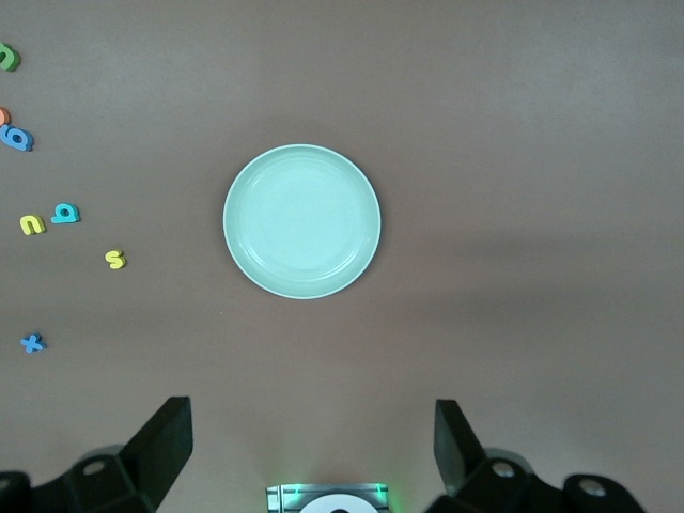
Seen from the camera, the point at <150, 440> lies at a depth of 11.9 centimetres.
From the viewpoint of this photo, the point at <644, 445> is 65.7 centimetres away.
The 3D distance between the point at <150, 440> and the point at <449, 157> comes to 48.8 centimetres.
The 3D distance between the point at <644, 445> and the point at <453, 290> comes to 42.4 centimetres.
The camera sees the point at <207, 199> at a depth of 53.8 centimetres.
